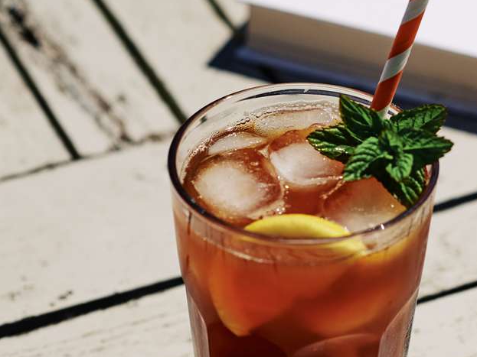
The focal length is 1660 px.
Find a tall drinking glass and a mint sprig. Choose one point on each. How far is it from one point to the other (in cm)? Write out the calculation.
Tall drinking glass: at (295, 322), depth ≈ 52.0 cm
Mint sprig: at (386, 145), depth ≈ 51.6 cm
Gap across the image ≈ 6.2 cm
Depth gap = 52.0 − 51.6 = 0.4 cm
Total distance = √(gap across the image² + depth gap²) = √(6.2² + 0.4²) = 6.2 cm
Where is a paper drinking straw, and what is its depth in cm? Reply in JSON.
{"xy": [414, 14], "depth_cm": 52.6}
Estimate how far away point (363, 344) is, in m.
0.539
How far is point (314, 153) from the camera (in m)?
0.534
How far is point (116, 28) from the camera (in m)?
0.728
